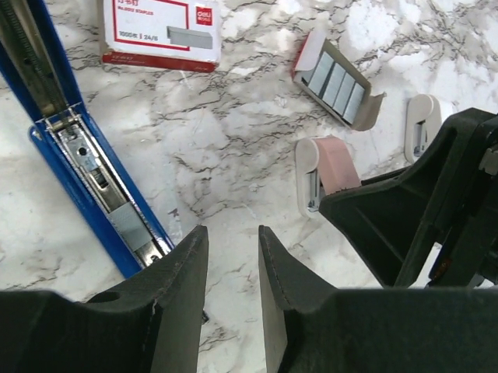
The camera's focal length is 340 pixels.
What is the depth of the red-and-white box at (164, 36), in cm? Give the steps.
True size ≈ 6.8 cm
Opposite edges: (101, 36), (219, 36)
Size in the image = 219 − 101 = 118 px
Depth = focal length × true size ÷ size in the image = 340 × 6.8 ÷ 118 = 19.6 cm
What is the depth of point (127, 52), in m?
0.182
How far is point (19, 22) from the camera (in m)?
0.111
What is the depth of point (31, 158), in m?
0.177
